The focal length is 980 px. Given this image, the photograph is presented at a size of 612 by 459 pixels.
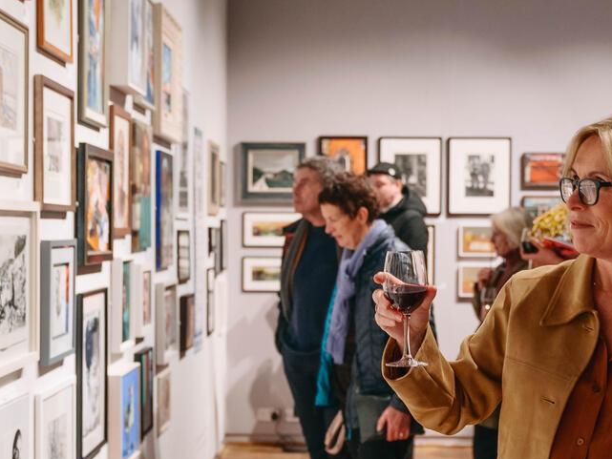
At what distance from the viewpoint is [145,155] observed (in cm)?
408

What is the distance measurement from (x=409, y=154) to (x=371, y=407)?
4294 mm

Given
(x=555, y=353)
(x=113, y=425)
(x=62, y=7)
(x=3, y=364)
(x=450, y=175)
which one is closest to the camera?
(x=555, y=353)

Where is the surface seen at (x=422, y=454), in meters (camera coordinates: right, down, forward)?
(0.87, 1.68, 7.25)

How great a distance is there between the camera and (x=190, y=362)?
18.3ft

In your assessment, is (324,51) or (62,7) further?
(324,51)

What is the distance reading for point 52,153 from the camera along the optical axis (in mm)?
2793

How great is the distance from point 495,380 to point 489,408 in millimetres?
61

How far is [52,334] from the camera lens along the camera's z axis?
2.77 m

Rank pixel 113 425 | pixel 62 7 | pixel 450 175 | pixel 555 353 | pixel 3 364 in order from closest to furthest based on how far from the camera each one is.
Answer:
pixel 555 353
pixel 3 364
pixel 62 7
pixel 113 425
pixel 450 175

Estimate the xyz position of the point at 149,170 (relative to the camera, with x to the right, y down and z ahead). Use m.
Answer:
(-0.67, -0.25, 4.17)

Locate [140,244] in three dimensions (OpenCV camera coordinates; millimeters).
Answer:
(-679, 63, 4022)

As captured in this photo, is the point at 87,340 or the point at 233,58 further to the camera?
the point at 233,58

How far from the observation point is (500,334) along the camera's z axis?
2.03 metres

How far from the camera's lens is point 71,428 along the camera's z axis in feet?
9.80

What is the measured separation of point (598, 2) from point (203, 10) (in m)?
3.27

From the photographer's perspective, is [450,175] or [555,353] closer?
[555,353]

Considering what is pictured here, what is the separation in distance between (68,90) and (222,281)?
13.8ft

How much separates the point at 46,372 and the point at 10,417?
0.41m

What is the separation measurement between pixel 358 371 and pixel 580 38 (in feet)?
16.0

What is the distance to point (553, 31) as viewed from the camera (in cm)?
765

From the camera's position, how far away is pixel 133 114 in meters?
3.91

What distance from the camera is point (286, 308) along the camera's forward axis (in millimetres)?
4802
